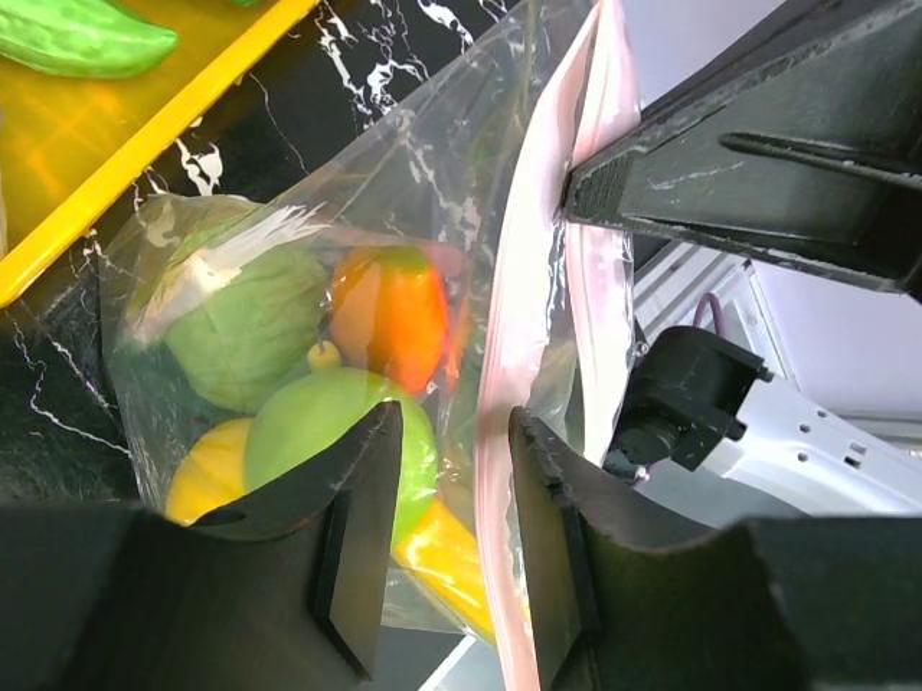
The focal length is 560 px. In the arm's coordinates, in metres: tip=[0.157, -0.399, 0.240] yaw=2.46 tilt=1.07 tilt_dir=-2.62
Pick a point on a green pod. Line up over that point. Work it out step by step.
Green pod: at (59, 36)
Spot straight below the gripper: (248, 407)
Error right in the image ≈ -0.103 m
Error up in the image ≈ 0.169 m
Image right, in the arm's axes = (cos(yaw), sin(yaw)) = (cos(2.46), sin(2.46)) = (-0.777, 0.630)
Image up, in the arm's axes = (-sin(yaw), cos(yaw)) = (-0.630, -0.777)
Move = error right × image right + error up × image up = -0.103 × (-0.777, 0.630) + 0.169 × (-0.630, -0.777) = (-0.026, -0.196) m
Goal = tip + move = (0.157, -0.399) + (-0.026, -0.196) = (0.131, -0.595) m
Length of the move = √((-0.026)² + (-0.196)²) = 0.198 m
Lined up to begin with (within 0.02 m)? 0.198 ≥ 0.02, so no
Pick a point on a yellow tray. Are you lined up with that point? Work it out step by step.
Yellow tray: at (78, 137)
Spot straight below the gripper: (248, 407)
Error right in the image ≈ -0.094 m
Error up in the image ≈ 0.141 m
Image right, in the arm's axes = (cos(yaw), sin(yaw)) = (cos(2.46), sin(2.46)) = (-0.777, 0.630)
Image up, in the arm's axes = (-sin(yaw), cos(yaw)) = (-0.630, -0.777)
Move = error right × image right + error up × image up = -0.094 × (-0.777, 0.630) + 0.141 × (-0.630, -0.777) = (-0.016, -0.169) m
Goal = tip + move = (0.157, -0.399) + (-0.016, -0.169) = (0.141, -0.568) m
Length of the move = √((-0.016)² + (-0.169)²) = 0.170 m
Lined up (within 0.02 m)? 0.170 ≥ 0.02, so no
